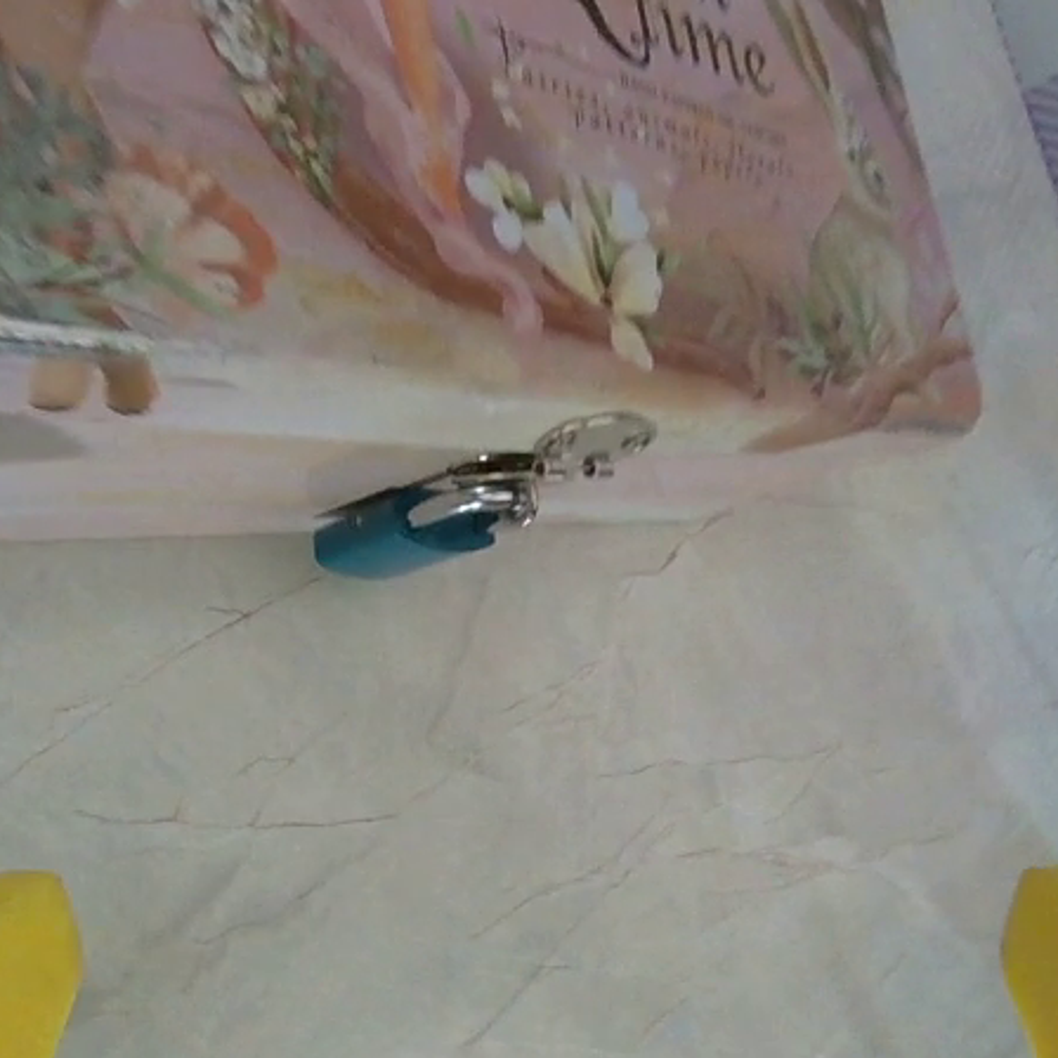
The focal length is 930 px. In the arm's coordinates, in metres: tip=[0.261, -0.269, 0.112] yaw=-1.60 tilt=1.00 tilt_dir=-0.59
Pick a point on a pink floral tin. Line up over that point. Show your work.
Pink floral tin: at (381, 213)
Spot straight below the gripper: (192, 913)
Offset right in the image ≈ -0.019 m, after correcting for the viewing angle (in raw pixels, the point is right of the landing spot)
Offset up in the image ≈ 0.080 m
Image right, in the arm's axes = (cos(yaw), sin(yaw)) = (cos(-1.60), sin(-1.60)) = (-0.029, -1.000)
Image up, in the arm's axes = (-sin(yaw), cos(yaw)) = (1.000, -0.029)
Move = offset right · image right + offset up · image up = -0.019 · (-0.029, -1.000) + 0.080 · (1.000, -0.029) = (0.081, 0.017) m
Goal = tip + move = (0.261, -0.269) + (0.081, 0.017) = (0.342, -0.252) m
Length of the move = √(0.081² + 0.017²) = 0.083 m
Lined up to begin with (within 0.02 m)? 0.083 ≥ 0.02, so no
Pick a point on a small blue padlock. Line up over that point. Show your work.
Small blue padlock: at (400, 534)
Spot straight below the gripper: (192, 913)
Offset right in the image ≈ 0.015 m
Offset up in the image ≈ 0.062 m
Image right, in the arm's axes = (cos(yaw), sin(yaw)) = (cos(-1.60), sin(-1.60)) = (-0.029, -1.000)
Image up, in the arm's axes = (-sin(yaw), cos(yaw)) = (1.000, -0.029)
Move = offset right · image right + offset up · image up = 0.015 · (-0.029, -1.000) + 0.062 · (1.000, -0.029) = (0.062, -0.017) m
Goal = tip + move = (0.261, -0.269) + (0.062, -0.017) = (0.323, -0.286) m
Length of the move = √(0.062² + (-0.017)²) = 0.064 m
Lined up to begin with (within 0.02 m)? 0.064 ≥ 0.02, so no
